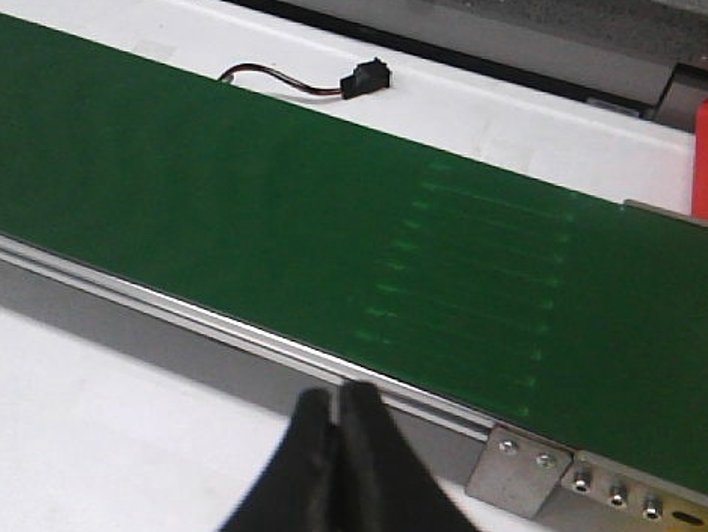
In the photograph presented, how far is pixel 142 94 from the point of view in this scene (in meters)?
0.42

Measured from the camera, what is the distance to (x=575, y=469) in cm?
31.2

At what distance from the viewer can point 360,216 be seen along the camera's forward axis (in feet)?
1.24

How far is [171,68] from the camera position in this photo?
0.44 metres

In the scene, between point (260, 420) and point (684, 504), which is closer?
point (684, 504)

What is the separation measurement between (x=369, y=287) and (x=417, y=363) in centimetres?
4.5

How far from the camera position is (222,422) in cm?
38.0

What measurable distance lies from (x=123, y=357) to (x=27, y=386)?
4.9cm

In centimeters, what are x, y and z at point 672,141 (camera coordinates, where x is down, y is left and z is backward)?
(-8.9, -22.7, -54.0)

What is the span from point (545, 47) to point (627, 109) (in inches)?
3.06

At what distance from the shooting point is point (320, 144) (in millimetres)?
409

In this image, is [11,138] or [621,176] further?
[621,176]

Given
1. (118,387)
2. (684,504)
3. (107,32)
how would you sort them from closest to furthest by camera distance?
1. (684,504)
2. (118,387)
3. (107,32)

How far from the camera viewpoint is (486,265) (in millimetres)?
366

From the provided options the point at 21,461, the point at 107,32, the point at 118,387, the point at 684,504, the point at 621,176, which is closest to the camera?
the point at 684,504

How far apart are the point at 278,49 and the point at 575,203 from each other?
0.29 m

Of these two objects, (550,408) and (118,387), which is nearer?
(550,408)

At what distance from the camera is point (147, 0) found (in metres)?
0.60

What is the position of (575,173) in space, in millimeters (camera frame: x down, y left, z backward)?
(-63, -151, -512)

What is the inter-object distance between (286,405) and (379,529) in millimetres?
319

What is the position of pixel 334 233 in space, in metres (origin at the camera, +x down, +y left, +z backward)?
(-0.016, 0.010, -0.371)

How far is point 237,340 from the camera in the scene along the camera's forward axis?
13.34 inches

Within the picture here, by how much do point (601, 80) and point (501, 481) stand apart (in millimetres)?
337
